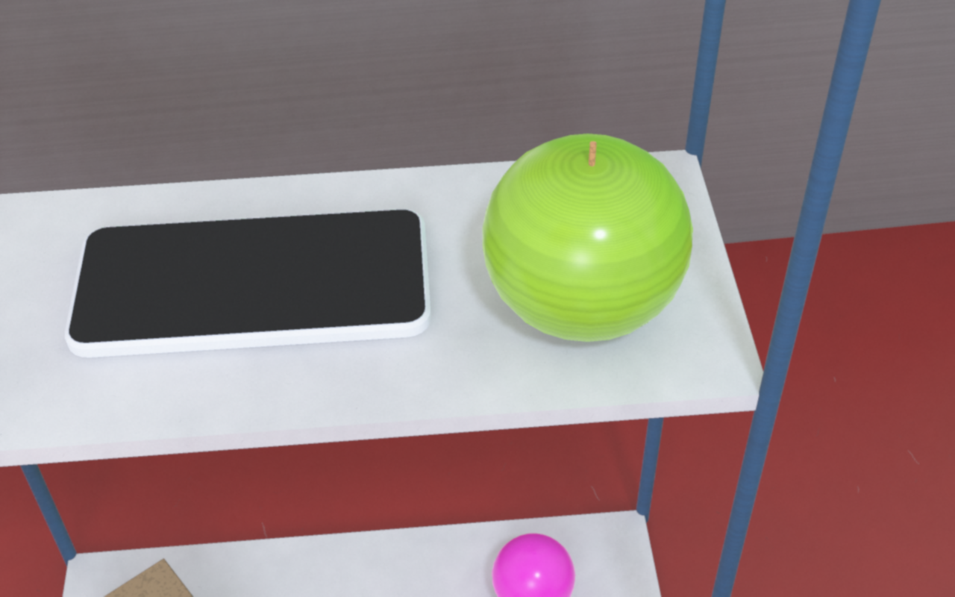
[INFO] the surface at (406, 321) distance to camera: 525 mm
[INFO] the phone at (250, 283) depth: 541 mm
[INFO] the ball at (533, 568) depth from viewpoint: 747 mm
